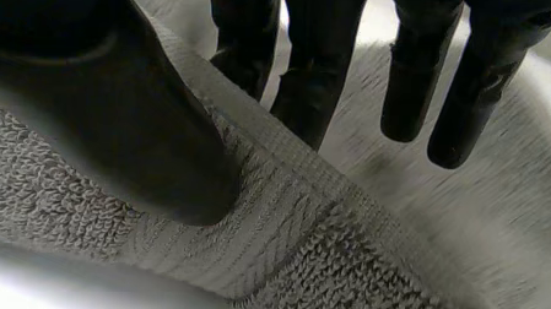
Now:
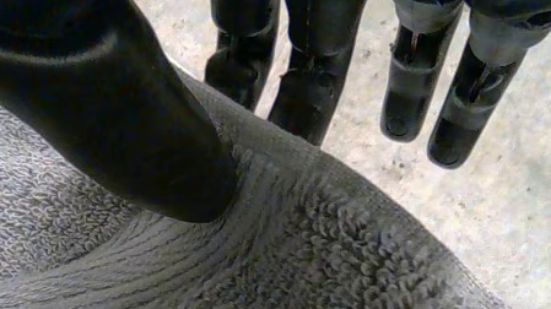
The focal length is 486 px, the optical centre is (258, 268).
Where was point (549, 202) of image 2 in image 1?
out of view
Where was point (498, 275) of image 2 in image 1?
out of view
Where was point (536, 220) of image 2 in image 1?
out of view
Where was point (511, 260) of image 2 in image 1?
out of view
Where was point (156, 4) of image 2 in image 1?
out of view
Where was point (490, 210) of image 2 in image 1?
out of view
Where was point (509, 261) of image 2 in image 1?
out of view
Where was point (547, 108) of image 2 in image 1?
out of view
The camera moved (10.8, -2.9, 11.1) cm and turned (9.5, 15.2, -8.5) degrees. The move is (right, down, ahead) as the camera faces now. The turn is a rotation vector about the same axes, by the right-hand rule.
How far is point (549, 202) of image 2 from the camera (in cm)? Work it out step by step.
Match in image 1: out of view, so can't triangulate
Estimated depth ≈ 49.5 cm
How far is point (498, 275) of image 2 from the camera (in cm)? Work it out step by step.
Match in image 1: out of view, so can't triangulate
Estimated depth ≈ 53.1 cm
